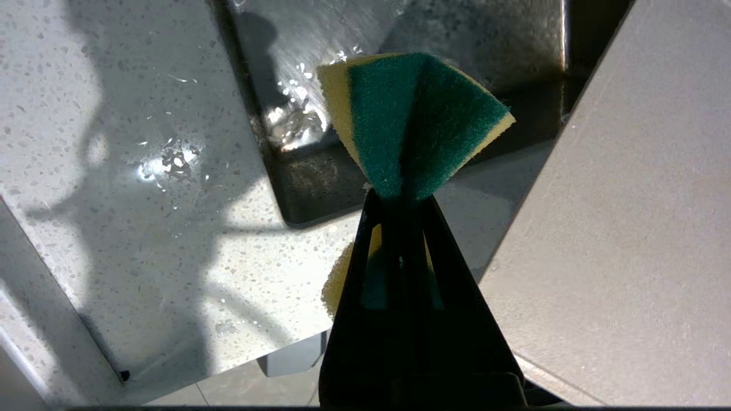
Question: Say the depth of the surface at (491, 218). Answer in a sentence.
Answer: From the lens, the surface at (491, 218) is about 35.0 centimeters away.

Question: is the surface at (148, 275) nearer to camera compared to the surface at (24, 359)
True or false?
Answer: False.

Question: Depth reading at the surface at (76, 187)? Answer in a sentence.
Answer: The distance from the camera to the surface at (76, 187) comes out to 24.1 centimeters.

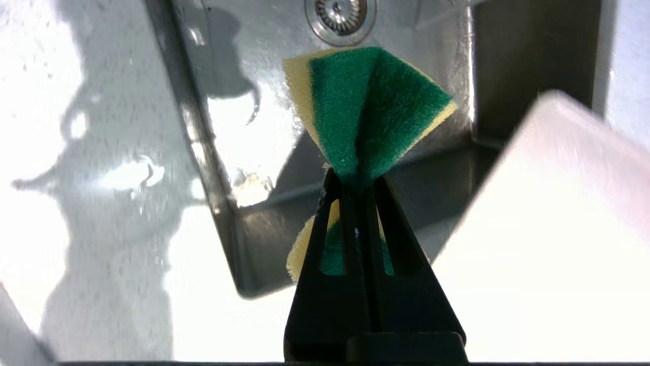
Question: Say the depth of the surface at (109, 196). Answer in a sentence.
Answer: From the lens, the surface at (109, 196) is about 26.0 centimeters away.

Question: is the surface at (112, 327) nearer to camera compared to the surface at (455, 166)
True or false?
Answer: True.

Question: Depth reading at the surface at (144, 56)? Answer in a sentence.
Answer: The distance from the camera to the surface at (144, 56) comes out to 24.5 centimeters.

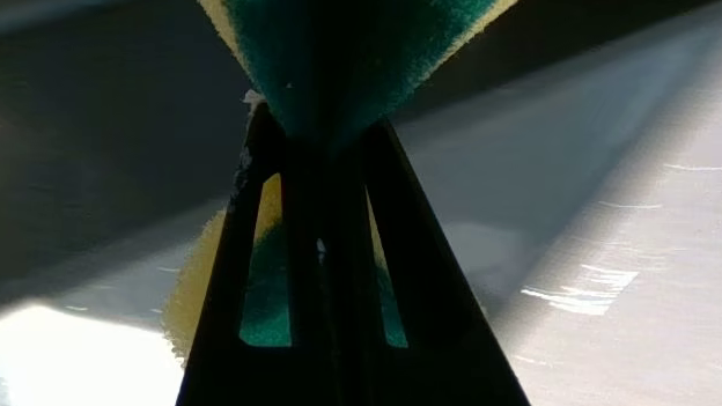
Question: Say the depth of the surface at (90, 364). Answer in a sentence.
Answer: From the lens, the surface at (90, 364) is about 26.6 centimeters away.

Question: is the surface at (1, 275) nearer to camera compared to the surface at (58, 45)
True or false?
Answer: True.

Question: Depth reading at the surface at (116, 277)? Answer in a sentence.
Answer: The distance from the camera to the surface at (116, 277) comes out to 25.3 centimeters.

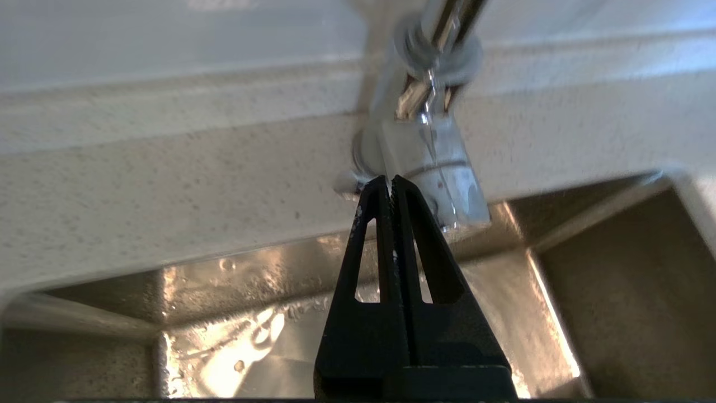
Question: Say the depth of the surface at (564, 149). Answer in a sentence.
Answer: From the lens, the surface at (564, 149) is about 32.7 centimeters away.

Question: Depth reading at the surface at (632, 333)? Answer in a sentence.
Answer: The distance from the camera to the surface at (632, 333) comes out to 37.9 centimeters.

